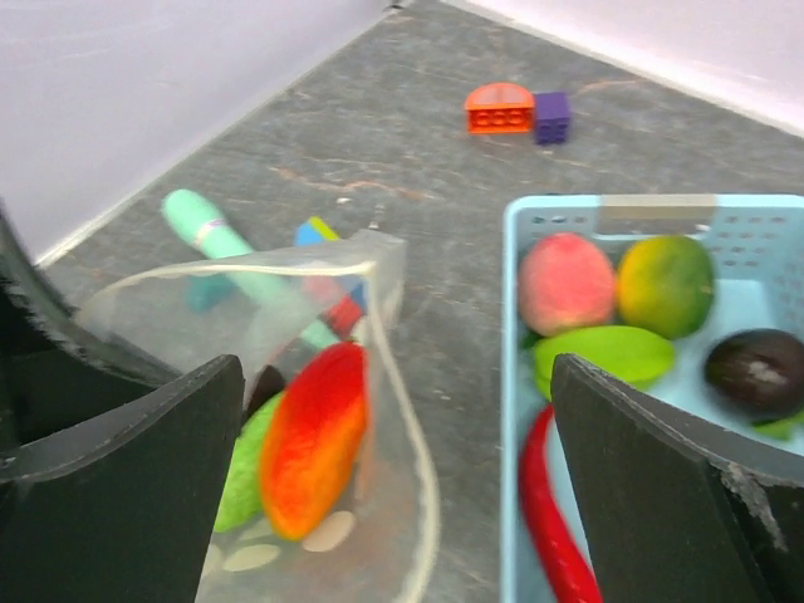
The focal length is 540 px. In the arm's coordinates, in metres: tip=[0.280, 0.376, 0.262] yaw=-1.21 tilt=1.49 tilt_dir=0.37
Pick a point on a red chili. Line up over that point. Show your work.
Red chili: at (569, 572)
Spot straight below the gripper: (444, 541)
Offset right in the image ≈ 0.072 m
Offset up in the image ≈ -0.024 m
Image right, in the arm's axes = (cos(yaw), sin(yaw)) = (cos(-1.21), sin(-1.21)) = (0.353, -0.936)
Image up, in the arm's axes = (-sin(yaw), cos(yaw)) = (0.936, 0.353)
Move = offset right × image right + offset up × image up = 0.072 × (0.353, -0.936) + (-0.024) × (0.936, 0.353) = (0.003, -0.076) m
Goal = tip + move = (0.280, 0.376) + (0.003, -0.076) = (0.283, 0.300) m
Distance to move = √(0.003² + (-0.076)²) = 0.076 m
Lined up already (within 0.02 m)? 0.076 ≥ 0.02, so no
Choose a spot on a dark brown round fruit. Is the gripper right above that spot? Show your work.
Dark brown round fruit: at (761, 369)
Spot straight below the gripper: (444, 541)
Offset right in the image ≈ 0.202 m
Offset up in the image ≈ 0.082 m
Image right, in the arm's axes = (cos(yaw), sin(yaw)) = (cos(-1.21), sin(-1.21)) = (0.353, -0.936)
Image up, in the arm's axes = (-sin(yaw), cos(yaw)) = (0.936, 0.353)
Move = offset right × image right + offset up × image up = 0.202 × (0.353, -0.936) + 0.082 × (0.936, 0.353) = (0.148, -0.160) m
Goal = tip + move = (0.280, 0.376) + (0.148, -0.160) = (0.428, 0.216) m
Distance to move = √(0.148² + (-0.160)²) = 0.218 m
Lined up (within 0.02 m)? 0.218 ≥ 0.02, so no
